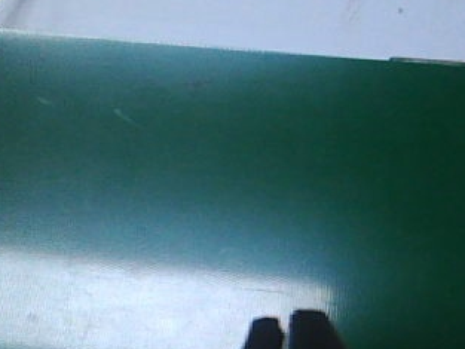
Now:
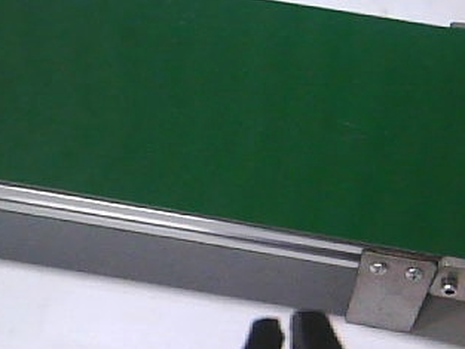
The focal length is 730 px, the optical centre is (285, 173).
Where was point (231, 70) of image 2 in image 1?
[181, 181]
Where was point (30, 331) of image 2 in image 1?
out of view
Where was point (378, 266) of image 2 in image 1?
out of view
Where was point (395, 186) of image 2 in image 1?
out of view
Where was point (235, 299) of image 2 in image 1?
out of view
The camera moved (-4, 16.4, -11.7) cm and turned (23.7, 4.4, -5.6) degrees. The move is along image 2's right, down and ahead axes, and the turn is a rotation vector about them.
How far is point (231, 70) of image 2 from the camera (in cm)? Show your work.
Same point in image 1: (181, 181)
Lens distortion: small
Corrected for the turn = (181, 181) rotated by (-23.7, -4.4, 5.6) degrees = (93, 490)
Shift in y = 490 − 70 = 420 px
Pixels from centre = 490 − 173 = 317 px
Depth = (focal length × move down − pixels from centre × move ahead) / shift = (730 × 16.4 − 317 × (-11.7)) / 420 = (11972 − (-3708.9)) / 420 = 15680.9 / 420 = 37.3 cm
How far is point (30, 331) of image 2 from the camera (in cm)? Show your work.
Same point in image 1: out of view, so can't triangulate
Depth ≈ 35.9 cm
